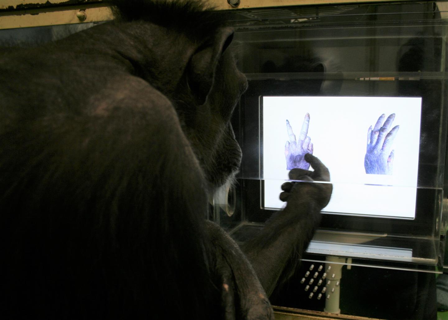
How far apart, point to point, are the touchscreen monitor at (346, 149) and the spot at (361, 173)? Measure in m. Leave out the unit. 0.06
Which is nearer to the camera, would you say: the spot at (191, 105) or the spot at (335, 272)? spot at (191, 105)
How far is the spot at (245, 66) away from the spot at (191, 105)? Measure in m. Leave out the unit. 0.37
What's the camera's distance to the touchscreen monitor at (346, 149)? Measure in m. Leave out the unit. 1.24
